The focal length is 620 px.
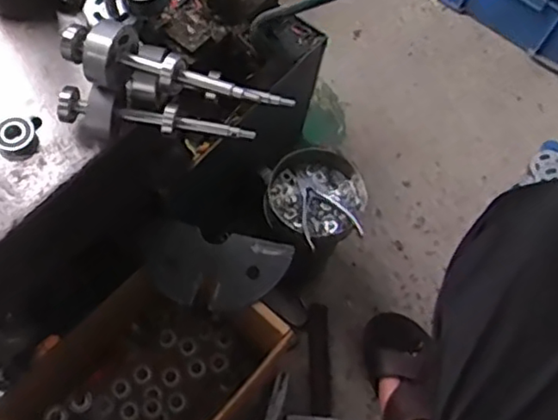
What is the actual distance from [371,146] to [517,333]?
0.64 m

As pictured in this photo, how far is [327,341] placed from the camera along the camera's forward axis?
95.3 centimetres

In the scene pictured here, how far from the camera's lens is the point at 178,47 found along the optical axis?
0.70 m

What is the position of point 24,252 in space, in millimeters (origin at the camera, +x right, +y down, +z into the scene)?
(-338, 56, 814)

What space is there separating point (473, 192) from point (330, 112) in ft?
0.94

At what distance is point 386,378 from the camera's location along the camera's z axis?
901 mm

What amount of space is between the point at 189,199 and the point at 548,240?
1.451 feet

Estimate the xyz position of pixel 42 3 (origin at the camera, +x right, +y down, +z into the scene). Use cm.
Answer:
(-22.6, -19.7, 57.9)

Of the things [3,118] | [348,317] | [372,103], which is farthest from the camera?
[372,103]

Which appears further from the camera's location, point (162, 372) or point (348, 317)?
point (348, 317)

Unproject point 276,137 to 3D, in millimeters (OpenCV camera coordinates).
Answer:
(-4, -119, 1022)

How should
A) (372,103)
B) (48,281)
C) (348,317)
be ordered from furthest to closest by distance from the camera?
(372,103) → (348,317) → (48,281)

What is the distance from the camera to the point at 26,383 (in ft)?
2.68

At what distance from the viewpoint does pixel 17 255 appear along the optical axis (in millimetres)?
813

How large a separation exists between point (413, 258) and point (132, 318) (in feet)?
1.50

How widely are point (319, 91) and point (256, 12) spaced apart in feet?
1.36

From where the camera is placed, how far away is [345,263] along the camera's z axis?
1014 mm

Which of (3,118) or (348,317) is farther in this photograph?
(348,317)

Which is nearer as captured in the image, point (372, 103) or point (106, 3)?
point (106, 3)

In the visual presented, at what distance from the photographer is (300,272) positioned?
3.236ft

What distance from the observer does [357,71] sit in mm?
1169

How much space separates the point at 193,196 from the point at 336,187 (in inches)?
7.60

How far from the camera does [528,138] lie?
1174mm
